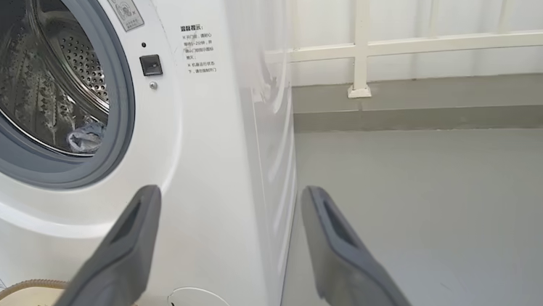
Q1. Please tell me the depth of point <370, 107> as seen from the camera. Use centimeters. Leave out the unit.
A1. 113.1

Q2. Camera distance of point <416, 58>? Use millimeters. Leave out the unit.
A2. 1216

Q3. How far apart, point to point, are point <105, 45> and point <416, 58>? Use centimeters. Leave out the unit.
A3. 109.0

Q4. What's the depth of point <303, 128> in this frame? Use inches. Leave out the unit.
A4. 45.8

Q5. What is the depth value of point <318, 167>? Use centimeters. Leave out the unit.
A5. 99.5

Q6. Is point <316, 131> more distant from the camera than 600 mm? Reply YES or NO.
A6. YES.

